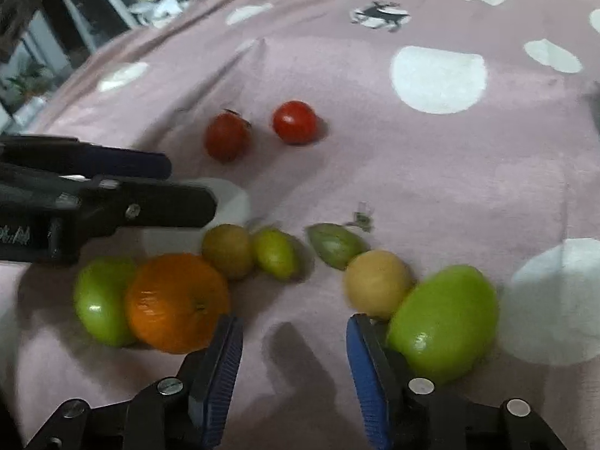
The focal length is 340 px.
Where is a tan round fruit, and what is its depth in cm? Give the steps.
Position in the image: (228, 250)
Endpoints: (228, 224), (228, 279)
Size in the image = 279 - 224 = 55 px
Real size ~ 2.6 cm
Depth = focal length * real size / size in the image = 340 * 2.6 / 55 = 16.1 cm
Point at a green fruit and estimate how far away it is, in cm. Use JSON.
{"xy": [442, 329], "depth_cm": 9.8}
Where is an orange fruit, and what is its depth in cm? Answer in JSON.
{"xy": [176, 295], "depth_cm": 12.2}
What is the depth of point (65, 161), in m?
0.145
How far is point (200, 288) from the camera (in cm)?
12.8
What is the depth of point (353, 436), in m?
0.107
